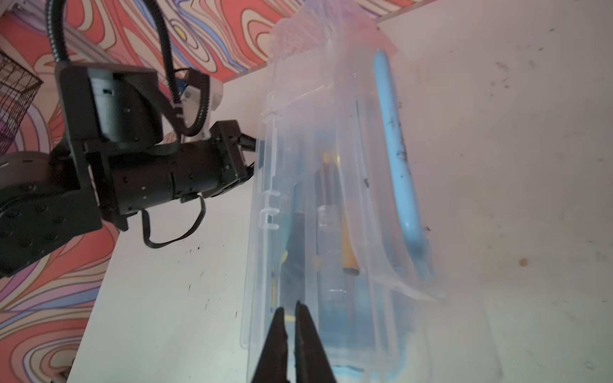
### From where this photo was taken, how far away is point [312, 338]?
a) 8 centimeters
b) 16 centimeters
a) 8 centimeters

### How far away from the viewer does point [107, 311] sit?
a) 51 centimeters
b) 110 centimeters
a) 51 centimeters

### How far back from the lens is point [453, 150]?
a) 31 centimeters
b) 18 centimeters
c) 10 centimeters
a) 31 centimeters

